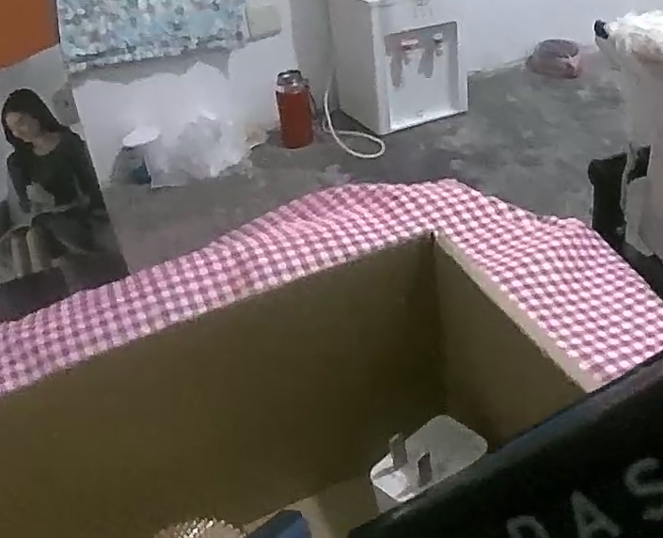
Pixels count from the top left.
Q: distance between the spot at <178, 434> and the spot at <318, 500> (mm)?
77

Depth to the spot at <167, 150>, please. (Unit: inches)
67.2

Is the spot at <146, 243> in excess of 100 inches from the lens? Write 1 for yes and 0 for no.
0

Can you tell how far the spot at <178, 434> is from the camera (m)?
0.267

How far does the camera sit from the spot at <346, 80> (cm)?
177.7

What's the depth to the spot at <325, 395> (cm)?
28.4

